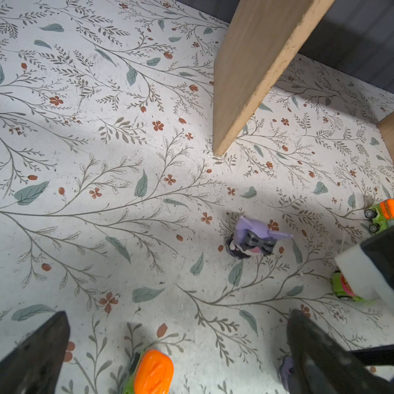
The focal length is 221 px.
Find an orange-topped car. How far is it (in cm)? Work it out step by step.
Pixel: (152, 372)
Edges: (132, 371), (174, 371)
Size in the image = 174 - 132 = 42 px
Physical size ≈ 3.1 cm
Depth = focal length × physical size / size in the image = 221 × 3.1 / 42 = 16.3 cm
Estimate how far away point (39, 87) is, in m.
0.27
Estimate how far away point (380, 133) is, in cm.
46.9
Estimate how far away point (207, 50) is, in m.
0.41
